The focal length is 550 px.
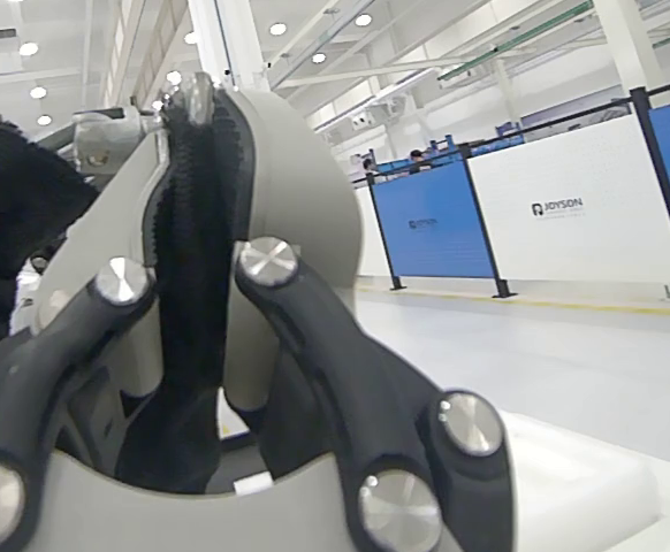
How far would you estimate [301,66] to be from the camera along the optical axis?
219.07 inches

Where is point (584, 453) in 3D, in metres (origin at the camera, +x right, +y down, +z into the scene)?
(0.217, 0.157, 0.595)

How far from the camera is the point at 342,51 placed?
557.9 cm

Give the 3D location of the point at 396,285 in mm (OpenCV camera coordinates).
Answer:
(495, 99, 5416)

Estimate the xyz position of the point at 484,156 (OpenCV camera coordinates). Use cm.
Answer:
(105.5, -84.8, 424.8)

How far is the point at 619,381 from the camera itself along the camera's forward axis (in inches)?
103.95

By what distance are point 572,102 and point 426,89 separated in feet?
4.25

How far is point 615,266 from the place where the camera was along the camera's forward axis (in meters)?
3.79

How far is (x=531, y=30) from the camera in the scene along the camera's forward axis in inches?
202.13

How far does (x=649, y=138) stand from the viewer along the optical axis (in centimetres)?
335.4

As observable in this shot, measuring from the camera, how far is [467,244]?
4.58 meters

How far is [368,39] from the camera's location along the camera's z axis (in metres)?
5.50

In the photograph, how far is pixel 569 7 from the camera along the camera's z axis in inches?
197.03

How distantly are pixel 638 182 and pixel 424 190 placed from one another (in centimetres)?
161.7

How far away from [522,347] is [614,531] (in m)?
2.85

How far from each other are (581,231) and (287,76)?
10.304ft
